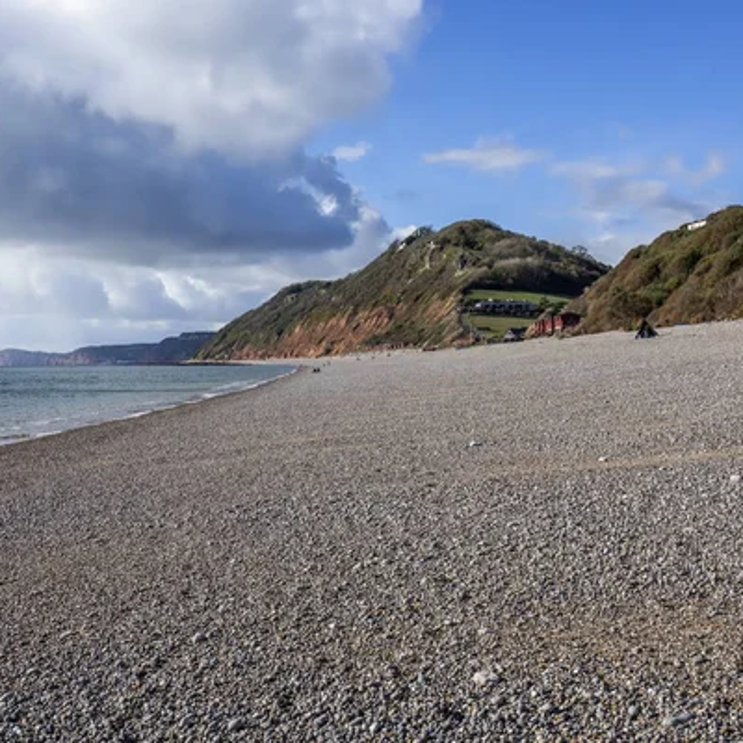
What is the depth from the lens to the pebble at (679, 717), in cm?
352.9
